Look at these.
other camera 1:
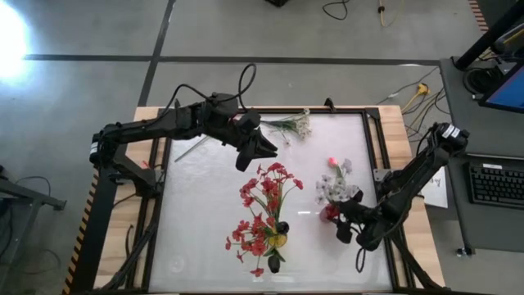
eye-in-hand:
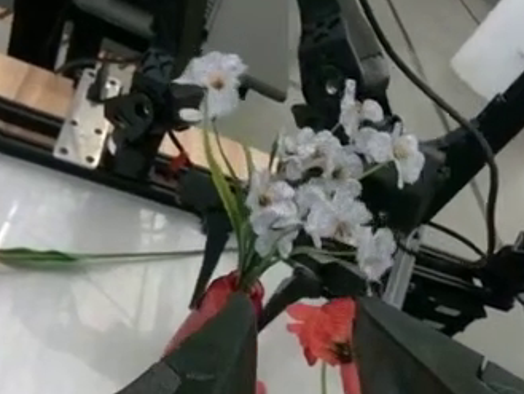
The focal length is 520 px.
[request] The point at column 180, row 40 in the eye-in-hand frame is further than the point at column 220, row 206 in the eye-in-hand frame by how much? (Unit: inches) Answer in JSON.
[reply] {"answer_in": 3.1}
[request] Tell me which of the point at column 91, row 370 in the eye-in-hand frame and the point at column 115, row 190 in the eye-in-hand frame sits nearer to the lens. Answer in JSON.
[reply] {"answer": "point at column 91, row 370 in the eye-in-hand frame"}
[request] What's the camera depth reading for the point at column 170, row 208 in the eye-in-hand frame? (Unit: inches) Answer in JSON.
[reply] {"answer_in": 25.1}
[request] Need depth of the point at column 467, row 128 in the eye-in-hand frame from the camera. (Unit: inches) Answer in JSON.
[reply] {"answer_in": 23.1}
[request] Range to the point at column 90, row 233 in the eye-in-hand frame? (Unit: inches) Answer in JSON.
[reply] {"answer_in": 21.9}
